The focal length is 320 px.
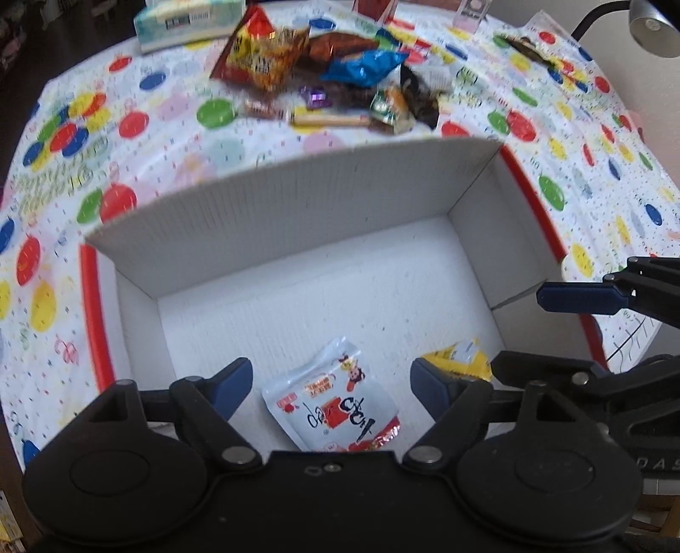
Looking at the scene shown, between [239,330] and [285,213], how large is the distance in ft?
0.310

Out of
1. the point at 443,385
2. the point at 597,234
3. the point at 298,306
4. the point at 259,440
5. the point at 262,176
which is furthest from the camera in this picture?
the point at 597,234

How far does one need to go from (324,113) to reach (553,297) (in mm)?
284

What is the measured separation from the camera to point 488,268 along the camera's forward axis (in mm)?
251

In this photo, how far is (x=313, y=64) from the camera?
0.921 ft

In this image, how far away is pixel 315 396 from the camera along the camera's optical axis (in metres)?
0.189

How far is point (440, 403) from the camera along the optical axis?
112mm

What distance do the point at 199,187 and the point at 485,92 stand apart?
1.373 ft

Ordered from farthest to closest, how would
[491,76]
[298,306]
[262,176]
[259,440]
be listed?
[491,76], [298,306], [259,440], [262,176]

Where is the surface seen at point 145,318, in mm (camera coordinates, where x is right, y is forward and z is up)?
(-130, 191, -20)

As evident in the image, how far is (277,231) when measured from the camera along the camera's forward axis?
20.9 cm

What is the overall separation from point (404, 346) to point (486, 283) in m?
0.096

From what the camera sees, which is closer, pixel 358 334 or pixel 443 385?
pixel 443 385

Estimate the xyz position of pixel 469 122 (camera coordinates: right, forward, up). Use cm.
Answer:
(17.2, 33.5, 21.2)

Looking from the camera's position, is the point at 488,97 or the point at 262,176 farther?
the point at 488,97

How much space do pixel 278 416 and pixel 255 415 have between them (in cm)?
4.1

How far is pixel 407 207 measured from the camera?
0.245 meters

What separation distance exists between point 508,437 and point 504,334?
22.4 cm

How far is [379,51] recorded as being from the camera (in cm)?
26.5

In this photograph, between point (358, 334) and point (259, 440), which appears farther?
point (358, 334)

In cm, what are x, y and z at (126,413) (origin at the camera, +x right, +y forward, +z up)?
(-5.9, 7.1, -3.5)

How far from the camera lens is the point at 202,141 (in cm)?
27.3

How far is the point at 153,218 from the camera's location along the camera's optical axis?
0.144 m
